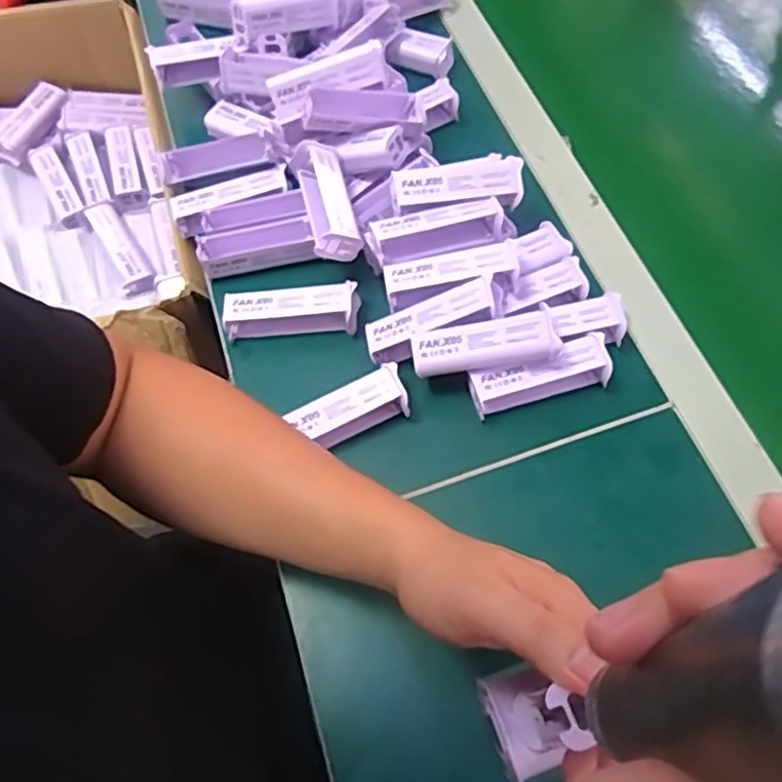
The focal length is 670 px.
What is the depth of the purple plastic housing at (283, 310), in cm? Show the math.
Edges: (222, 314), (360, 307)
True size ≈ 10.7 cm
Size in pixels = √((360 - 222)² + (314 - 307)²) = 138 px
Distance = focal length · true size / size in pixels = 670 · 10.7 / 138 = 51.9 cm
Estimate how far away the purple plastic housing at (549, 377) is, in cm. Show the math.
Edges: (470, 394), (611, 356)
True size ≈ 10.4 cm
Size in pixels = √((611 - 470)² + (394 - 356)²) = 146 px
Distance = focal length · true size / size in pixels = 670 · 10.4 / 146 = 47.7 cm
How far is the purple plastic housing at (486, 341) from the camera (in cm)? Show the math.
Edges: (412, 361), (557, 334)
True size ≈ 10.3 cm
Size in pixels = √((557 - 412)² + (361 - 334)²) = 147 px
Distance = focal length · true size / size in pixels = 670 · 10.3 / 147 = 46.9 cm
